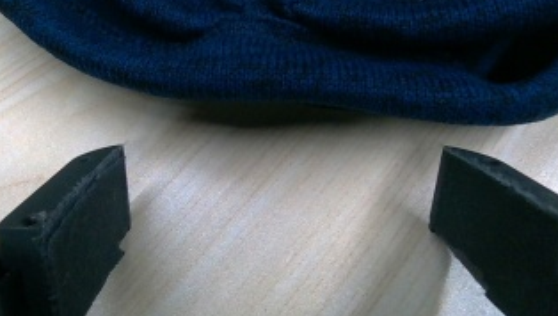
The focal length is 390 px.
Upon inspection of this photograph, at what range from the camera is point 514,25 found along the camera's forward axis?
0.322 ft

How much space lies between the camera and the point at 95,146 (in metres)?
0.11

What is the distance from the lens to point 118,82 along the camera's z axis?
0.09 metres

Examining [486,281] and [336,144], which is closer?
[486,281]

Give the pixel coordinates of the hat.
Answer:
(288, 47)

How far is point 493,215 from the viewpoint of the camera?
0.08m

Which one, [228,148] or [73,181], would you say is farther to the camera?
[228,148]

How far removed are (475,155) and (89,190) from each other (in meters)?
0.08

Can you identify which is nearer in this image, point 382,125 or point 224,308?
point 224,308

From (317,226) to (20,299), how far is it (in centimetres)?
7.3

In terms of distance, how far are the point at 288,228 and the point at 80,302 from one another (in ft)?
0.19

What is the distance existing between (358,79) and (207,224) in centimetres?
5.6

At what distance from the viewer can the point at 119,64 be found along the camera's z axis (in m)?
0.09

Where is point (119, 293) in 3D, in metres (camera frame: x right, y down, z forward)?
(-0.041, 0.035, 0.098)

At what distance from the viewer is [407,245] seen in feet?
0.36

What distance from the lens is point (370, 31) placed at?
9.5 cm

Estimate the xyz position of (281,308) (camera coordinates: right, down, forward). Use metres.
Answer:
(0.000, 0.038, 0.100)

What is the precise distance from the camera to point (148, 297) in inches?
3.86
